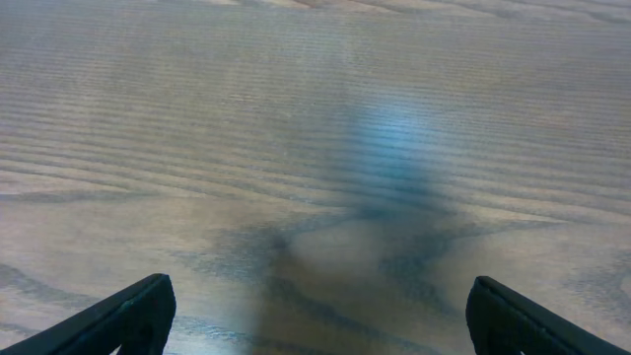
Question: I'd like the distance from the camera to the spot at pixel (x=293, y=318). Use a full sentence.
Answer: From where the picture was taken, the spot at pixel (x=293, y=318) is about 0.170 metres away.

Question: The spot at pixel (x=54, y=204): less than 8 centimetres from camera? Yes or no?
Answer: no

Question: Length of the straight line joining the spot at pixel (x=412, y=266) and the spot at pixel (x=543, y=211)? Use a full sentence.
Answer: The spot at pixel (x=543, y=211) lies at a distance from the spot at pixel (x=412, y=266) of about 0.091 metres.

